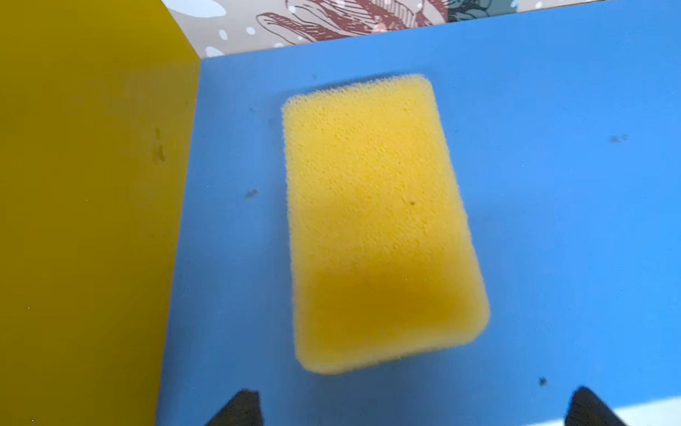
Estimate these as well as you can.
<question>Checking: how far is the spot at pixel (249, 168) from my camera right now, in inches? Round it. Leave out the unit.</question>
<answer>8</answer>
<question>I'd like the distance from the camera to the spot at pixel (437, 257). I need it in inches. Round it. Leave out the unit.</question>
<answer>5</answer>
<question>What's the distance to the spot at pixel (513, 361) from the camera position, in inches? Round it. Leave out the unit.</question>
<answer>6</answer>
